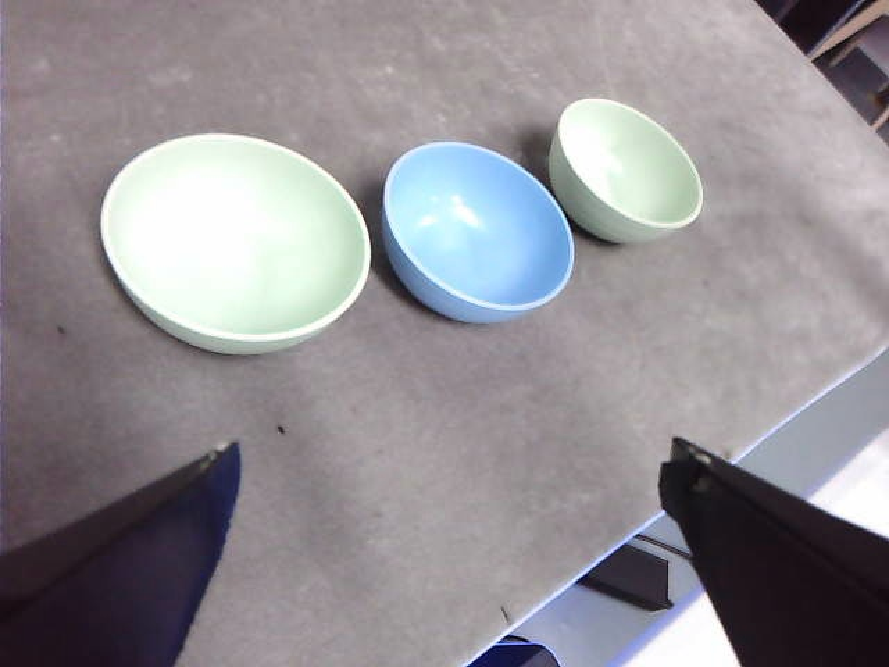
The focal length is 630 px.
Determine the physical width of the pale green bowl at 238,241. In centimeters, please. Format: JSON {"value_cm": 13.6}
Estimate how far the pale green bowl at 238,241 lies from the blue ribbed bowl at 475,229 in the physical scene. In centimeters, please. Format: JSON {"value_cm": 17.3}
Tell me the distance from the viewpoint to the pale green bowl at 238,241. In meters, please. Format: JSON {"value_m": 0.391}
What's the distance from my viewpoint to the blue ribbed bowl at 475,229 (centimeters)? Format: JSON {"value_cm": 47.4}
